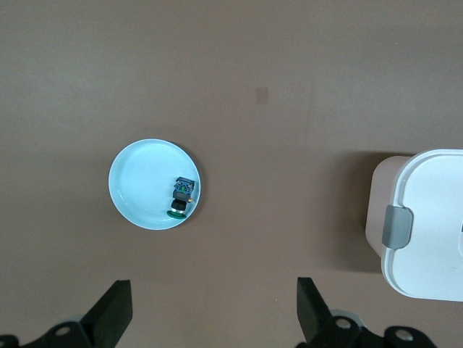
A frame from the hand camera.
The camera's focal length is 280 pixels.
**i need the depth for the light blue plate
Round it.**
~0.57 m.

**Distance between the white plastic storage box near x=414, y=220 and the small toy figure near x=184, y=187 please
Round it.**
~0.39 m.

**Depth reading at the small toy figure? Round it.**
~0.55 m.

